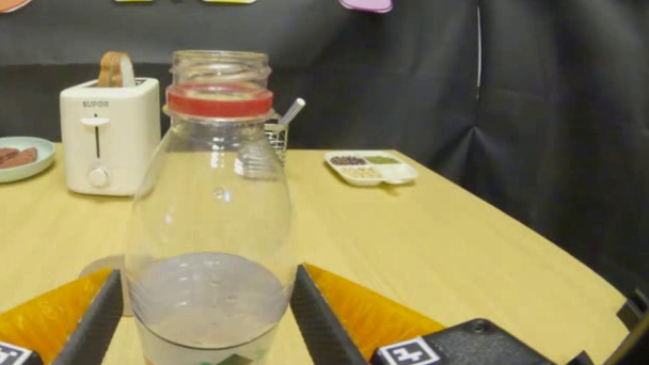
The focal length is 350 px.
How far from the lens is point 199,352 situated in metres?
0.111

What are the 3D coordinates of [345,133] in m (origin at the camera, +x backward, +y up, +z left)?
(-0.897, 0.139, -0.057)

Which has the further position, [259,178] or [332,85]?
[332,85]

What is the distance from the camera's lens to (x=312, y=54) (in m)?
0.785

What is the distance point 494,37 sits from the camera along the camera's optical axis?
94.3cm

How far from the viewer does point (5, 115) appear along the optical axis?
1.815ft

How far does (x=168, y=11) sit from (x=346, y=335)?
79.3 cm

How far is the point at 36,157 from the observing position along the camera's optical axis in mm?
455

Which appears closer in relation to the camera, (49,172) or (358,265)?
(358,265)

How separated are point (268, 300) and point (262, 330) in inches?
0.66

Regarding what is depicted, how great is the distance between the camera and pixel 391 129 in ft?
3.110

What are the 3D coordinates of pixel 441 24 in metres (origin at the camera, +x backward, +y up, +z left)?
(-0.916, 0.506, -0.392)

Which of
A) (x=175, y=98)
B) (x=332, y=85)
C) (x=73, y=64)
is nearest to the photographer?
(x=175, y=98)

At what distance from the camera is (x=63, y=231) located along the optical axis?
0.315 metres

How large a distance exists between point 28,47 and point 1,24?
116 millimetres

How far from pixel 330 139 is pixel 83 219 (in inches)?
25.24

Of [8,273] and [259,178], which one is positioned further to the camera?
[8,273]

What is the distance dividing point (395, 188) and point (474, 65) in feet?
2.266

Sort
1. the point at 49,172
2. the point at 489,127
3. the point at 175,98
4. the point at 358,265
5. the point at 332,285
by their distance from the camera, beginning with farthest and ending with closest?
1. the point at 489,127
2. the point at 49,172
3. the point at 358,265
4. the point at 332,285
5. the point at 175,98

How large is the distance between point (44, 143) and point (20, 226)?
30.3 centimetres

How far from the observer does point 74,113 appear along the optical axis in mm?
348

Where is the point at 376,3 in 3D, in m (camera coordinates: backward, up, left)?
(-0.803, 0.513, -0.172)

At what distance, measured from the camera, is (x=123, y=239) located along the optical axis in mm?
336
